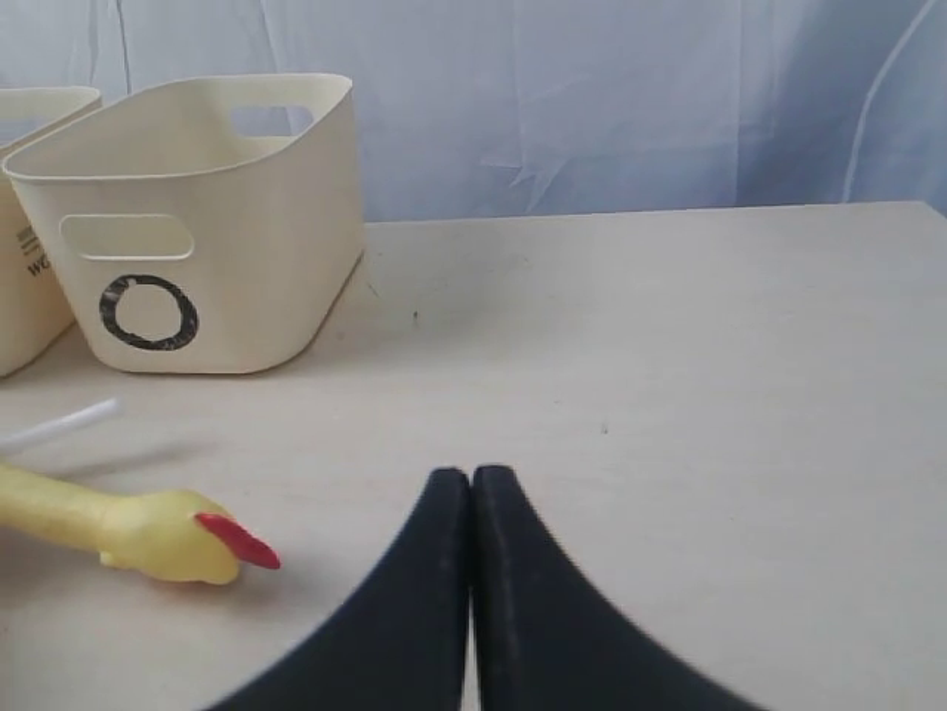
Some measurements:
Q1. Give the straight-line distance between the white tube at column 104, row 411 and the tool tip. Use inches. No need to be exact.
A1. 14 inches

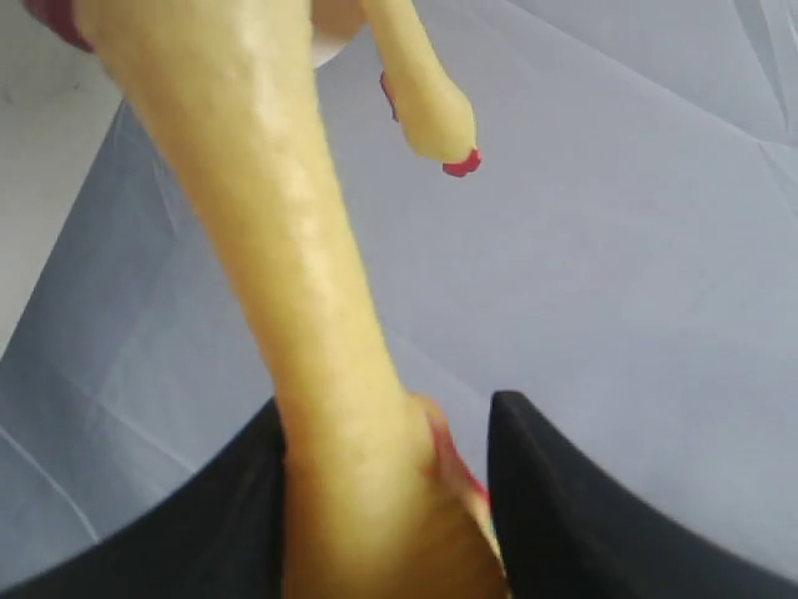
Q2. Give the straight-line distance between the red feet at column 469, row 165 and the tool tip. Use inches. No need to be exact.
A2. 10 inches

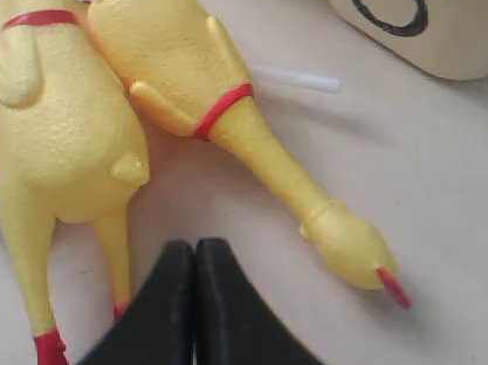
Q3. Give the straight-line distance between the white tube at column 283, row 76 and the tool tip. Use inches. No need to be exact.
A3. 13 inches

